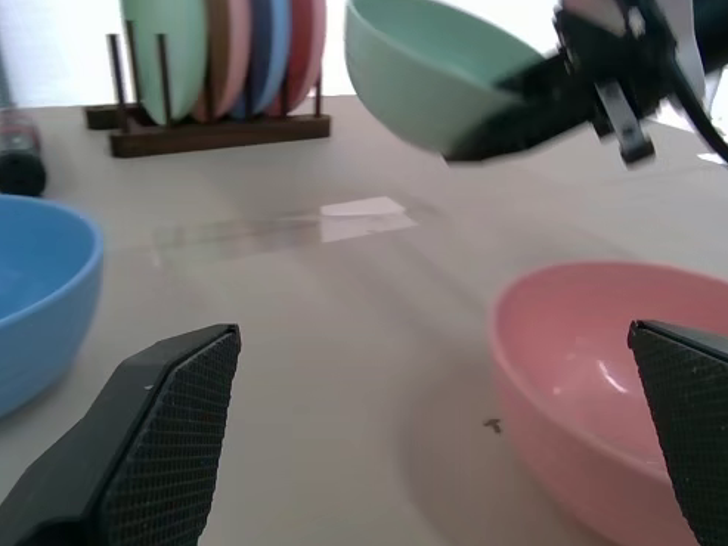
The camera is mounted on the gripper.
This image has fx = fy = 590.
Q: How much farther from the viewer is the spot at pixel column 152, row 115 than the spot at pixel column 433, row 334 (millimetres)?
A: That's about 262 millimeters.
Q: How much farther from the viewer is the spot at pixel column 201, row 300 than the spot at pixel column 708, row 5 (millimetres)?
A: 66 millimeters.
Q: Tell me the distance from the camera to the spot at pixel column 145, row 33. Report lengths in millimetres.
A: Depth: 528 millimeters.
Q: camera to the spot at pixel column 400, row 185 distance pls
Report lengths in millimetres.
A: 474 millimeters or so.
